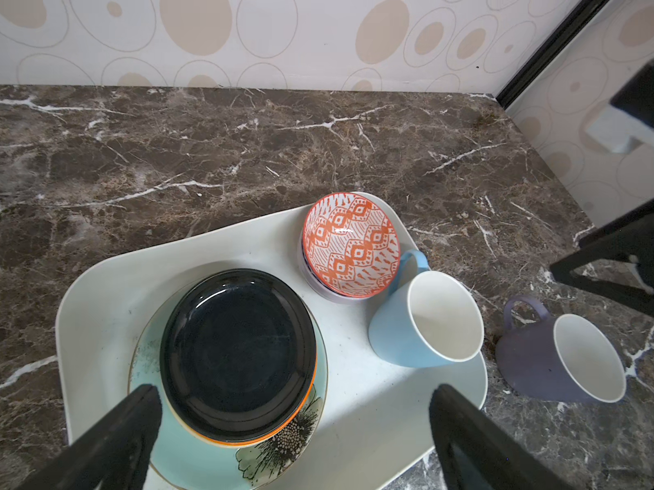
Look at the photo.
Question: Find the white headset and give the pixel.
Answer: no white headset visible

Question: Locate the black orange-rimmed plate and estimate the distance from the camera (cm).
Answer: (238,356), 27.9 cm

